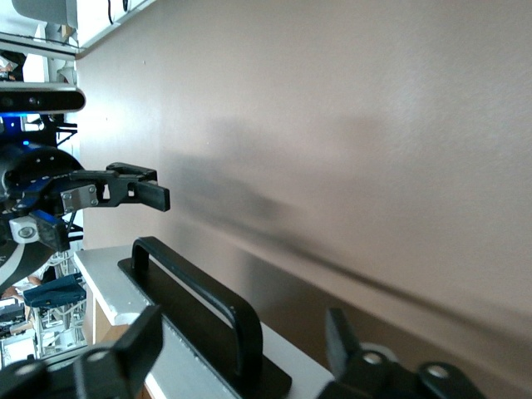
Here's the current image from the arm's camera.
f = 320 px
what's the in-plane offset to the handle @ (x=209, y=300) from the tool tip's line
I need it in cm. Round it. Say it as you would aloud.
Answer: two centimetres to the left, zero centimetres up
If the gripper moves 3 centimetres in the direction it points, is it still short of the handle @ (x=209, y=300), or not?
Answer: no
